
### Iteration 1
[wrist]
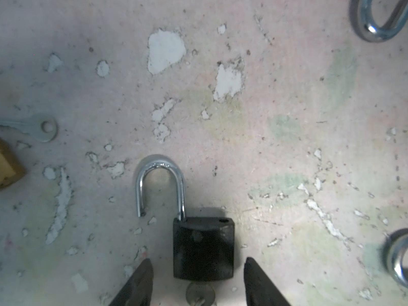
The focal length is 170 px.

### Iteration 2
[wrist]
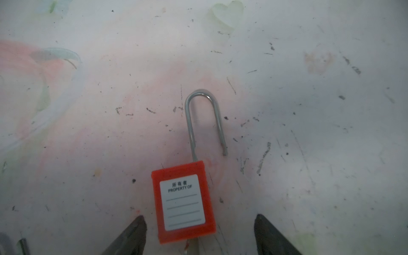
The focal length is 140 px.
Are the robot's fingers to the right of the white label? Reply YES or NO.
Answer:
YES
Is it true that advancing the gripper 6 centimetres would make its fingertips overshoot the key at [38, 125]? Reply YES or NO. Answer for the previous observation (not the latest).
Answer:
YES
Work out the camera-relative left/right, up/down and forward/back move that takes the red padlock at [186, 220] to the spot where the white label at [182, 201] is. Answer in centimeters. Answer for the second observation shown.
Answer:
left: 0.3 centimetres, up: 1.1 centimetres, forward: 0.3 centimetres
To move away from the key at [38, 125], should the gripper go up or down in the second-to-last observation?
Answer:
down
